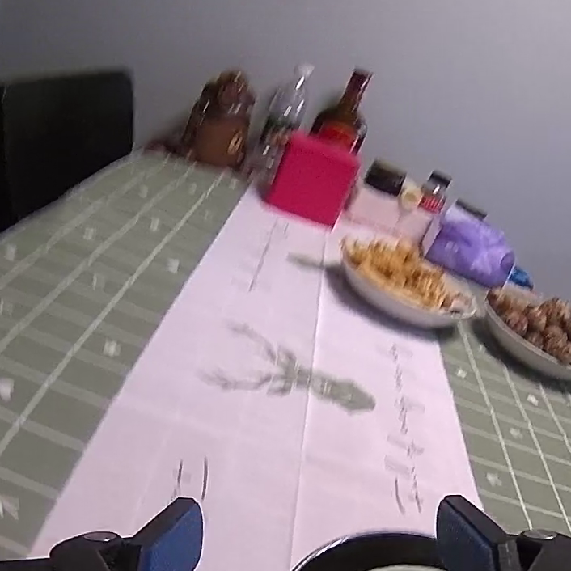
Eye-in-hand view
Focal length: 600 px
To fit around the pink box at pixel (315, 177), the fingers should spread 122 mm.
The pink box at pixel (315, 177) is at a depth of 924 mm.
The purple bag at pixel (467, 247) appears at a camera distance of 1009 mm.
